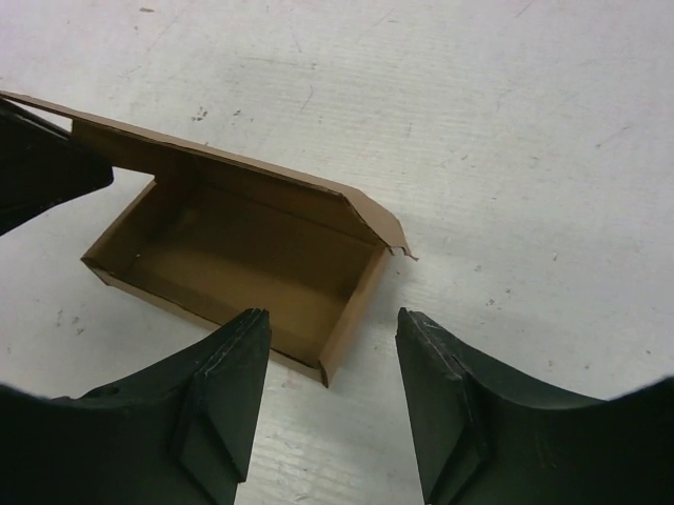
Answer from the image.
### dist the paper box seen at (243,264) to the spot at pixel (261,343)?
Around 87mm

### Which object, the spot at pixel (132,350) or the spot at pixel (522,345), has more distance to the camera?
The spot at pixel (132,350)

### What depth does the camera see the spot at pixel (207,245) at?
Around 232mm

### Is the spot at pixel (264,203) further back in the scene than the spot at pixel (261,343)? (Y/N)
Y

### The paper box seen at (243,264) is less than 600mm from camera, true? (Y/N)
Y

